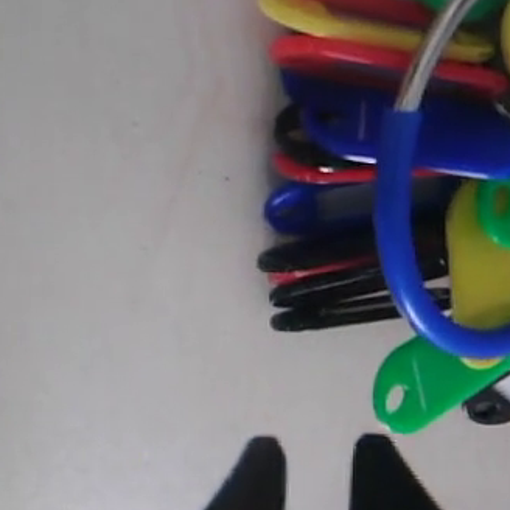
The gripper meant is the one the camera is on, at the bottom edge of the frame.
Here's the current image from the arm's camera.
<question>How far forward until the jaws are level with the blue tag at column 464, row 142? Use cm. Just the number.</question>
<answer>4.2</answer>
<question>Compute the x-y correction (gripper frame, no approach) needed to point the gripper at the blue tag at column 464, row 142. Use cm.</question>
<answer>right 2.7, up 4.8</answer>
